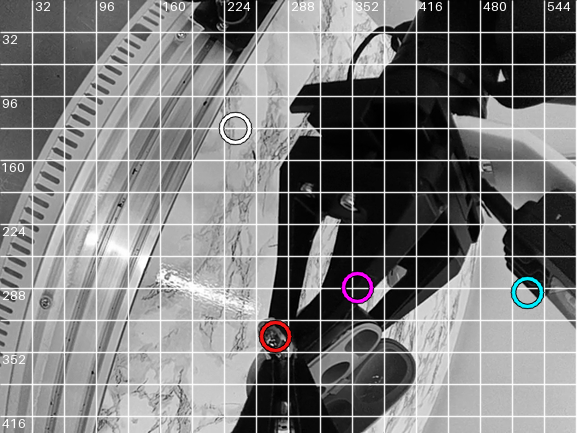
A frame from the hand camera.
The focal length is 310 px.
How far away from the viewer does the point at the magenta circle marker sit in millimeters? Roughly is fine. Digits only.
97
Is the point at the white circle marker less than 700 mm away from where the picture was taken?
Yes.
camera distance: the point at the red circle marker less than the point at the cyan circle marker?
Yes.
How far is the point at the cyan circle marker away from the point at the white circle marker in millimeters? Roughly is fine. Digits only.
731
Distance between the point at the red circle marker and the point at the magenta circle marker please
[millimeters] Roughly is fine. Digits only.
31
